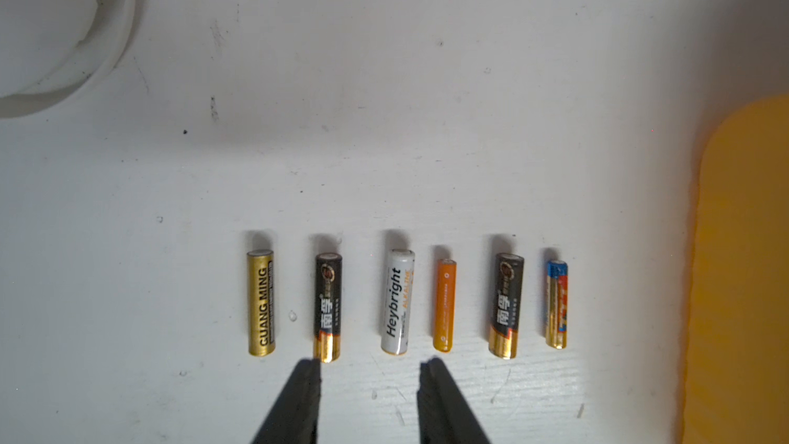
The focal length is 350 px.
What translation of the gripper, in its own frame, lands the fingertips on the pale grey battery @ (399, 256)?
Measured from the fingertips in gripper coordinates, the pale grey battery @ (399, 256) lies 0.5 inches right, 1.1 inches down and 3.1 inches forward.

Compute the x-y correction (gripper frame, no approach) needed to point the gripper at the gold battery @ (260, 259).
To line the gripper up with the gold battery @ (260, 259) in its own frame, it should move 2.2 inches left and 1.1 inches down.

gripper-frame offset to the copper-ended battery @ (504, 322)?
The gripper should go 2.7 inches right, 2.3 inches down and 2.6 inches forward.

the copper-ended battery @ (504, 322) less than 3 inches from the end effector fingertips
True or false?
False.

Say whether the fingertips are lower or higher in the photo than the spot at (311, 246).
In the photo, the fingertips appear lower than the spot at (311, 246).

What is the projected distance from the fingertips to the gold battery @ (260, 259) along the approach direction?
Roughly 3.0 inches.

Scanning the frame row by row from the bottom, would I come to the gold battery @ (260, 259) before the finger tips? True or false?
False.

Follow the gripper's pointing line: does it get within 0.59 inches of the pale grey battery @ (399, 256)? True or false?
False.

